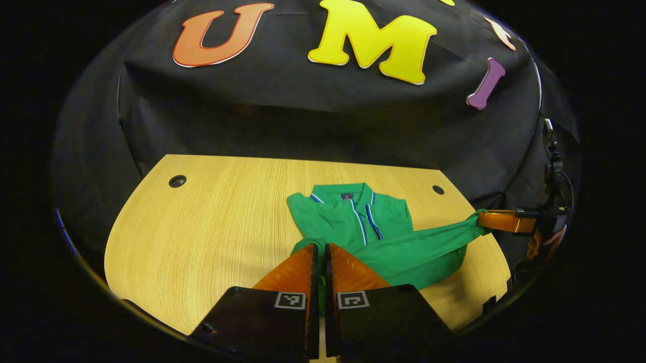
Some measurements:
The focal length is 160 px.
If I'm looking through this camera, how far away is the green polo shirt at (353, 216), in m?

0.314

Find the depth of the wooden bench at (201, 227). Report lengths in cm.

23.5

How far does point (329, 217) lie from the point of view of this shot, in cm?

30.5

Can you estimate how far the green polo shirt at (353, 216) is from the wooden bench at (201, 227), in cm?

30.4

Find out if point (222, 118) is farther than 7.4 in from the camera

yes

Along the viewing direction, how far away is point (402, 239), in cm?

24.9

